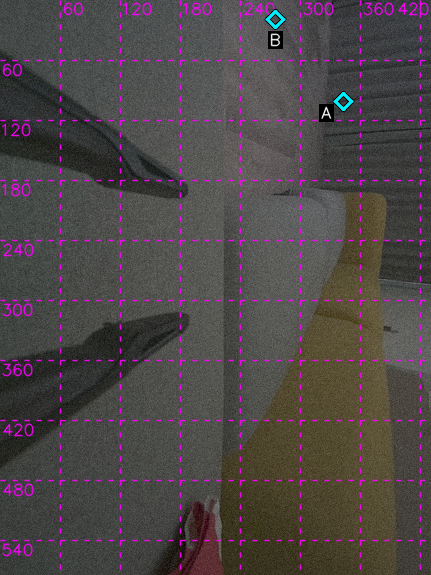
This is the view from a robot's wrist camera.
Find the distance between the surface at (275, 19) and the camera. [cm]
136.8
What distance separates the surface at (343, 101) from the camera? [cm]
288.8
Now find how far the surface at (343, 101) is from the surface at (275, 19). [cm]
191.5
